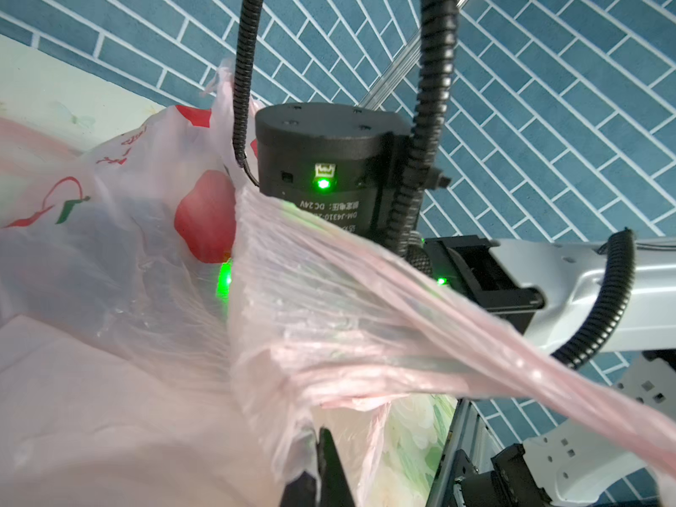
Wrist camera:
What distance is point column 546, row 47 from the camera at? 64.1 centimeters
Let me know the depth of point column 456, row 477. 43.7 centimeters
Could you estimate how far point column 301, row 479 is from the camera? 6.7 centimeters
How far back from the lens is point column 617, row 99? 59.0 centimeters
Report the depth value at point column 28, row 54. 32.9 centimeters
